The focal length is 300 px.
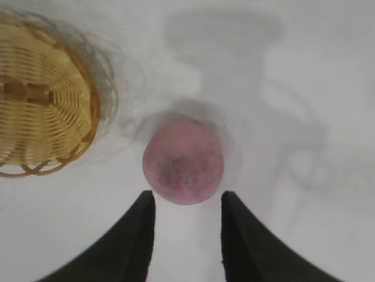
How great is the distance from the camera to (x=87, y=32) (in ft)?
0.757

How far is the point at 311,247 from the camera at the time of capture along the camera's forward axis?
0.836 feet

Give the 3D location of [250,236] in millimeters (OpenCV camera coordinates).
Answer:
(17, 29, 87)

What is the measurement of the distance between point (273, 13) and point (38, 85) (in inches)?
7.20

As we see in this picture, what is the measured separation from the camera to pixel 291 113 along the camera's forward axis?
22.8cm

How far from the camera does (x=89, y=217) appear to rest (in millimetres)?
274

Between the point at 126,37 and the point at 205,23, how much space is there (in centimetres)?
6.0

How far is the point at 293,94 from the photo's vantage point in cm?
22.5

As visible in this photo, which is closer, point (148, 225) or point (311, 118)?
point (148, 225)

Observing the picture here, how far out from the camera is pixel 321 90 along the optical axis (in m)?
0.222

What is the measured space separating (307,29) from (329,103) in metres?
0.056

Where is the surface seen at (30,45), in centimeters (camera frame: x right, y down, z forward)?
(-11.2, -6.3, 21.5)

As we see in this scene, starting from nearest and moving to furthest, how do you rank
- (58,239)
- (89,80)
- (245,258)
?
(245,258) < (89,80) < (58,239)

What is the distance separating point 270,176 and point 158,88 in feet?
0.371

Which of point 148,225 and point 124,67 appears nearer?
point 148,225

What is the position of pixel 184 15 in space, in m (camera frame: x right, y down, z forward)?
(-0.004, -0.087, 0.220)

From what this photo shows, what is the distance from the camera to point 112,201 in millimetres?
266

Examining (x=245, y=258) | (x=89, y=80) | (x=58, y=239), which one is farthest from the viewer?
(x=58, y=239)

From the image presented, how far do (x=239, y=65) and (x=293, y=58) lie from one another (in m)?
0.039

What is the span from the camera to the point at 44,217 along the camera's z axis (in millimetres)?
281

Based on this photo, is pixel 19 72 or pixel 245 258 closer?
pixel 245 258

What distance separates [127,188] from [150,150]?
6.0cm

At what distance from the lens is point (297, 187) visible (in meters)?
0.242
